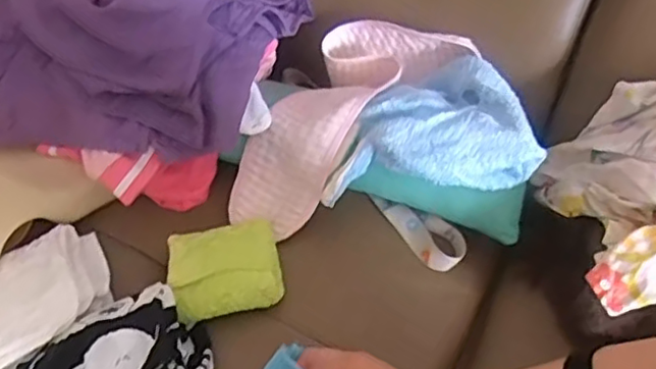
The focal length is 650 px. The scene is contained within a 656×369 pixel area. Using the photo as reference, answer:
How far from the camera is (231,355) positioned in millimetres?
581

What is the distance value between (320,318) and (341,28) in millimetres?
313

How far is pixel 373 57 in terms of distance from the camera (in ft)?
2.28

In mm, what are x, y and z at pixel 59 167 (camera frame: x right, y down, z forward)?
(-272, -17, 662)

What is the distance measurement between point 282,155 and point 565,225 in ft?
0.93

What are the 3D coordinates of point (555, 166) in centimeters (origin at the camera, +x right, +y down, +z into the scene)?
(22.8, -1.8, 65.6)

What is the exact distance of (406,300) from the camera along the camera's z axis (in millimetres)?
651

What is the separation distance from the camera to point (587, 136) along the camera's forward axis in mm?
637

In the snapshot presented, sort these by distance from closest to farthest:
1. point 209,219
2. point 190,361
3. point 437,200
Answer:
point 190,361
point 437,200
point 209,219

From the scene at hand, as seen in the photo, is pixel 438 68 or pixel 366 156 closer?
pixel 366 156

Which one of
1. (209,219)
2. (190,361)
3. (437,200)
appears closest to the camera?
(190,361)

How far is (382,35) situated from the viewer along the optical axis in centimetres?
70.6

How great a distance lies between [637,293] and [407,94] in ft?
0.88

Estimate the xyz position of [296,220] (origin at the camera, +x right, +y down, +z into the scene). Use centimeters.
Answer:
(-3.0, 3.5, 64.2)

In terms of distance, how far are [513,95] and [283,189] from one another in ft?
0.81

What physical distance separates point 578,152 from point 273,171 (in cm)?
30.0

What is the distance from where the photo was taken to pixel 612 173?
592 mm

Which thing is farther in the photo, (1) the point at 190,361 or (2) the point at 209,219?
(2) the point at 209,219

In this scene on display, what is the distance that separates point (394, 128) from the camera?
2.002 ft

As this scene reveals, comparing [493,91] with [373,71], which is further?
[373,71]

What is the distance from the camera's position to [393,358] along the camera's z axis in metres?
0.65

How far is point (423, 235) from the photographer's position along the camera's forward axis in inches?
26.20

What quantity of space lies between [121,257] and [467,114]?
0.37 meters
